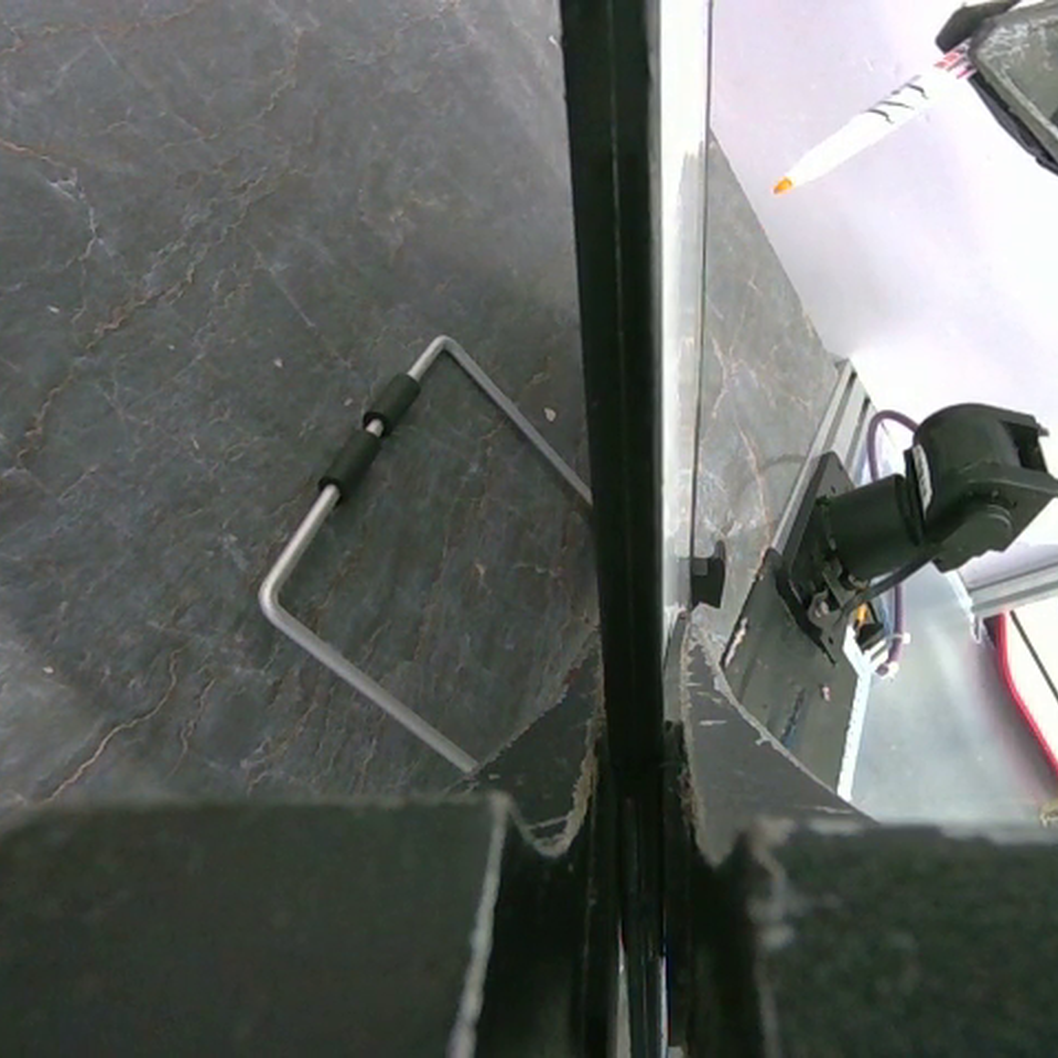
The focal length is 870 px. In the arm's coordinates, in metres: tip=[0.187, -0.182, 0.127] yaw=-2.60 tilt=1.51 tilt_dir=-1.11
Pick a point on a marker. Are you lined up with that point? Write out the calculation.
Marker: at (953, 67)
Where the gripper would land if lowered straight down: (253, 792)
Offset right in the picture ≈ 0.080 m
Offset up in the picture ≈ 0.224 m
Picture right, in the arm's axes = (cos(yaw), sin(yaw)) = (cos(-2.60), sin(-2.60)) = (-0.857, -0.516)
Picture up, in the arm's axes = (-sin(yaw), cos(yaw)) = (0.516, -0.857)
Move = offset right × picture right + offset up × picture up = 0.080 × (-0.857, -0.516) + 0.224 × (0.516, -0.857) = (0.047, -0.233) m
Goal = tip + move = (0.187, -0.182) + (0.047, -0.233) = (0.234, -0.415) m
Length of the move = √(0.047² + (-0.233)²) = 0.238 m
Lined up (within 0.02 m)? 0.238 ≥ 0.02, so no
